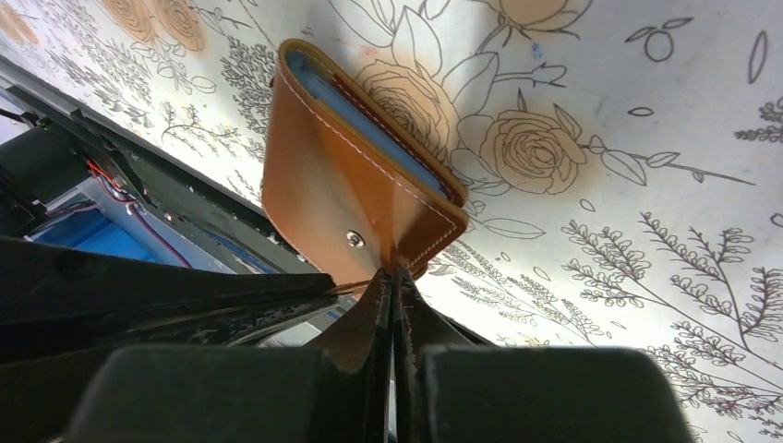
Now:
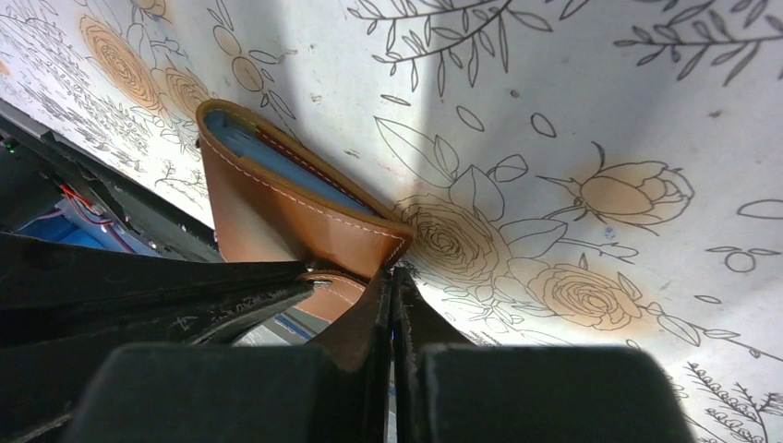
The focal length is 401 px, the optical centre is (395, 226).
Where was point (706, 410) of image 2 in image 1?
[671, 279]
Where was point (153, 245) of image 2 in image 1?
[169, 216]
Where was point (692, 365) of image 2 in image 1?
[646, 216]
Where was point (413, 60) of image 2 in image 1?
out of view
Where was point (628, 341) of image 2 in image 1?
[583, 204]
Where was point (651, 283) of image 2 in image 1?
[586, 109]
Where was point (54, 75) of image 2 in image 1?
[70, 28]
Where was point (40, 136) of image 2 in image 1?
[70, 113]
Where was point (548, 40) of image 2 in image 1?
out of view
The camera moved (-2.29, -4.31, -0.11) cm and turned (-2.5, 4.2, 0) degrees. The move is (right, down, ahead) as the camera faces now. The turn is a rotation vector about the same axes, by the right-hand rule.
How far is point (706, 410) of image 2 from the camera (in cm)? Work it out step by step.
In image 1: (671, 279)
Lens distortion: small
Without the rotation = (671, 279) rotated by (2.5, -4.2, 0) degrees = (629, 259)
Disparity in y = 259 − 410 = -151 px
Pixels from centre = 259 − 226 = 33 px
Depth = (focal length × move down − pixels from centre × move ahead) / disparity = (401 × (-4.31) − 33 × (-0.11)) / (-151) = (-1728.31 − (-3.63)) / (-151) = -1724.68 / (-151) = 11.4 cm
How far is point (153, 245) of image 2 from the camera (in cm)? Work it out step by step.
In image 1: (169, 216)
Lens distortion: small
Without the rotation = (169, 216) rotated by (2.5, -4.2, 0) degrees = (128, 198)
Disparity in y = 198 − 245 = -47 px
Pixels from centre = 198 − 226 = -28 px
Depth = (focal length × move down − pixels from centre × move ahead) / disparity = (401 × (-4.31) − (-28) × (-0.11)) / (-47) = (-1728.31 − 3.08) / (-47) = -1731.39 / (-47) = 36.8 cm
